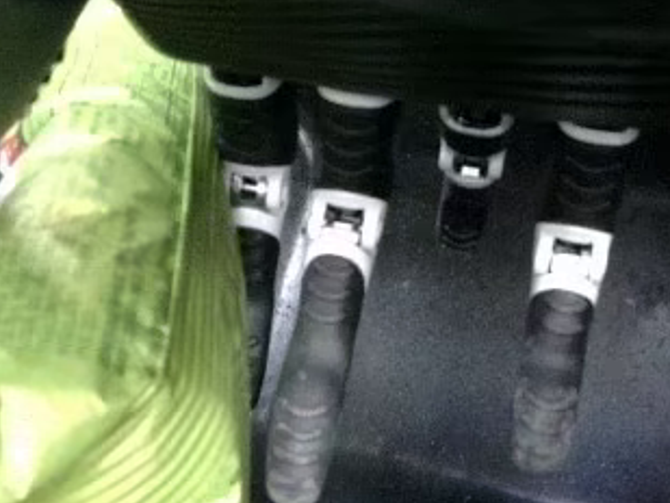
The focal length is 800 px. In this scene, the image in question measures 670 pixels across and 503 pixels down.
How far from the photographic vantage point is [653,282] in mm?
297

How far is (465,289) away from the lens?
1.064 ft

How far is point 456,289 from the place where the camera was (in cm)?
32.6

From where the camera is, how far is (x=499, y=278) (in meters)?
0.319

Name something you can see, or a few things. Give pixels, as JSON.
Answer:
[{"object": "packet", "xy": [66, 376]}]

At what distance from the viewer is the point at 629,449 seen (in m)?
0.289
